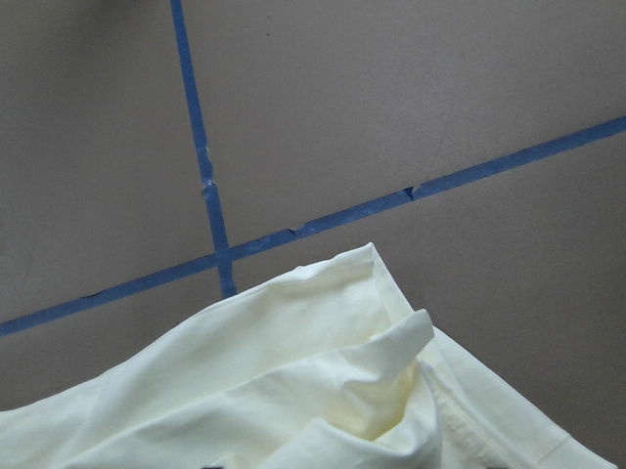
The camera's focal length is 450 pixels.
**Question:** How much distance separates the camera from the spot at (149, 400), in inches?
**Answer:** approximately 10.0 in

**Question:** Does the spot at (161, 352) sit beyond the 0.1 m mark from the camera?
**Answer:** yes

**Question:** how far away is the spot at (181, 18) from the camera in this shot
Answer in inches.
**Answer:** approximately 16.2 in

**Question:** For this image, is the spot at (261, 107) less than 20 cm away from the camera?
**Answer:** no

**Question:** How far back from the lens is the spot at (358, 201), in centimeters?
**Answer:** approximately 29.2 cm

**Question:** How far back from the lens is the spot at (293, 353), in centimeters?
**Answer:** approximately 25.2 cm

